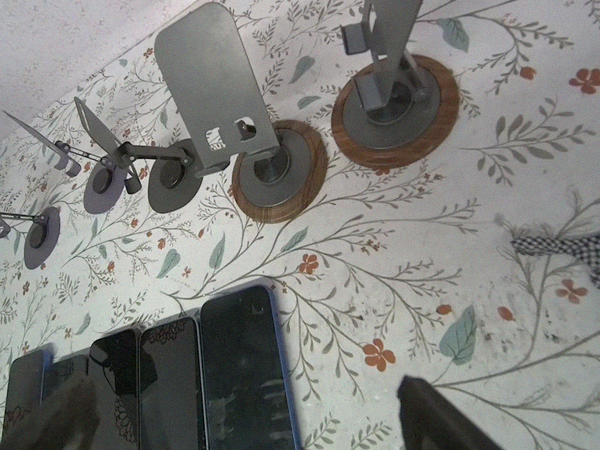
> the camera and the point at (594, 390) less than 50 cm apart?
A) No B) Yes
B
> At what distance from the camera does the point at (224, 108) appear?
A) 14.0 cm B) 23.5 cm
B
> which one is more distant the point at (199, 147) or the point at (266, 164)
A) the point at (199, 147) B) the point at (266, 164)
B
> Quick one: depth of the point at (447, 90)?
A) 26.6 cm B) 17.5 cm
A
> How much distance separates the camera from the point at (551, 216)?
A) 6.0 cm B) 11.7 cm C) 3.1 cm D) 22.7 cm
D
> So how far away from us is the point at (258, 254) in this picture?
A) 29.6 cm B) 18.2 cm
A
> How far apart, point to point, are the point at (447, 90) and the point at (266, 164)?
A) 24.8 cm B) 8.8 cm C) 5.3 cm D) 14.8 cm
D
